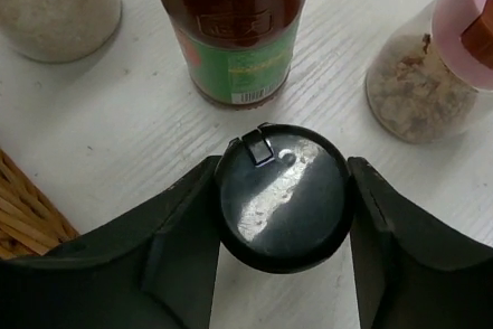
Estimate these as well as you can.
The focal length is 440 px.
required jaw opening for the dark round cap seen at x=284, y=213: 1.4 inches
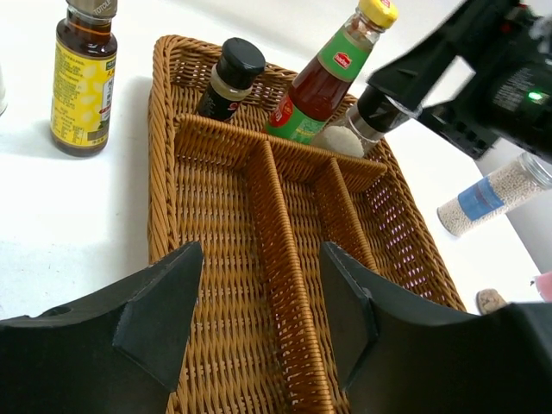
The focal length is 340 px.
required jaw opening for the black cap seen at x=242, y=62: 1.4 inches
